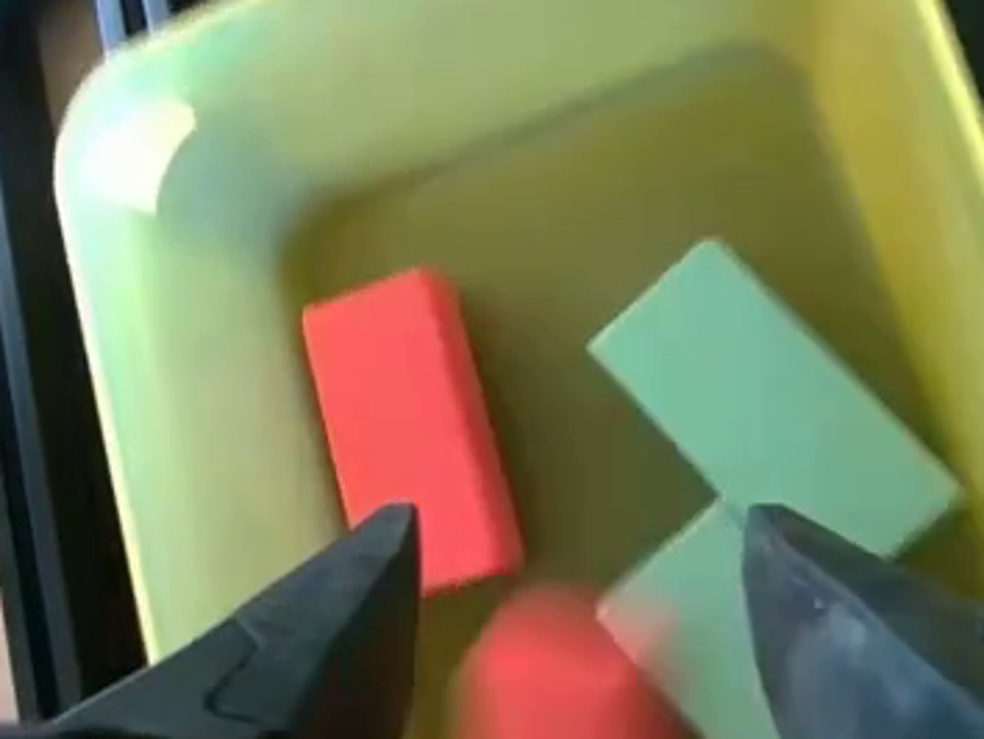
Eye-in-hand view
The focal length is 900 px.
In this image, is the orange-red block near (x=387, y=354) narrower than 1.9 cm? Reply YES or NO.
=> NO
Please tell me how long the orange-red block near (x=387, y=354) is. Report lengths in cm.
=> 5.7 cm
